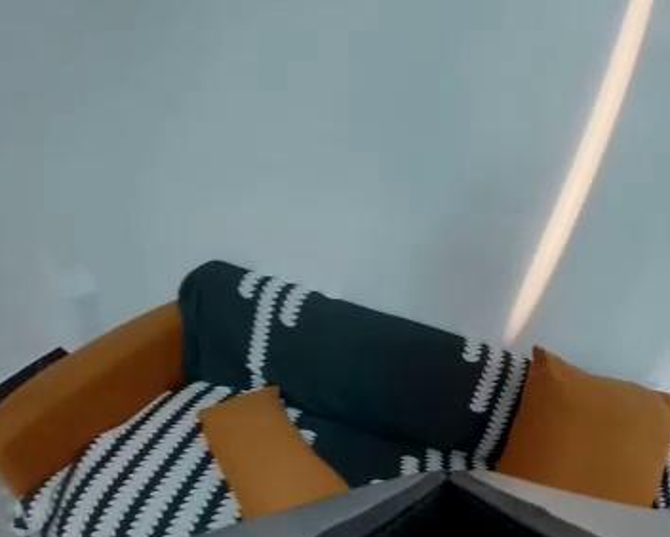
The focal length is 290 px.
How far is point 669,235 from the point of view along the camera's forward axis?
0.42 metres

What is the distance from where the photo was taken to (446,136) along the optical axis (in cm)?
60.0

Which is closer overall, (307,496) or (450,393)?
(307,496)

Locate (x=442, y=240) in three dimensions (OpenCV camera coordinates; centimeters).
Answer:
(24.3, -7.1, 64.3)

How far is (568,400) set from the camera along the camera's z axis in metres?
0.43

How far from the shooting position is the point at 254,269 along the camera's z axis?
0.83 m

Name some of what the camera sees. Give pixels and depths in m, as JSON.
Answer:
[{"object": "small cushion", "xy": [263, 448], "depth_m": 0.476}]

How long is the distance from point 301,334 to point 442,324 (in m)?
0.35

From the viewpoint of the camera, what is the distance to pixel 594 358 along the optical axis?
21.23 inches

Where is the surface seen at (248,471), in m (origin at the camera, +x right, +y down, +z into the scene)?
(-0.174, 0.334, 0.442)

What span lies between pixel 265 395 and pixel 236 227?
43.8 cm

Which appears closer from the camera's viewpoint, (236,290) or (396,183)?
(396,183)

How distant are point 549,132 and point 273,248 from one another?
28.45 inches

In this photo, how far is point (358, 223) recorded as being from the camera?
2.316ft

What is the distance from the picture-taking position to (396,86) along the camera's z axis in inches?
24.25

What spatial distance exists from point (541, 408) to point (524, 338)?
0.20 metres

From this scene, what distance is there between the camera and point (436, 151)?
61.4cm
